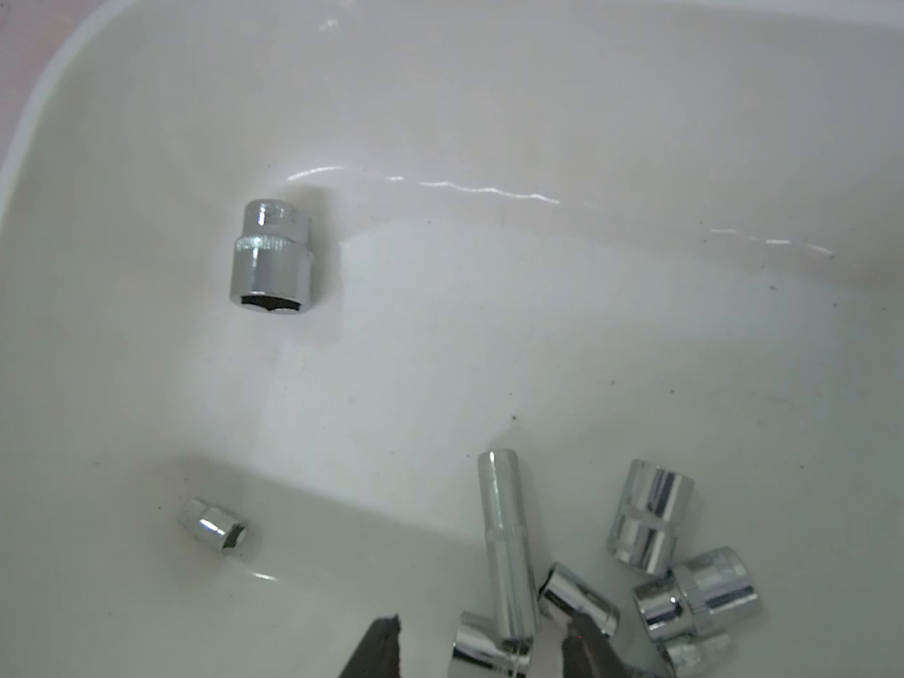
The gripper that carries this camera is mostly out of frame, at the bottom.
How do I get my jaws over to the short wide socket @ <489, 667>? Need all three directions. A rough figure will do. right: 0.00 metres / down: 0.05 metres / forward: 0.03 metres
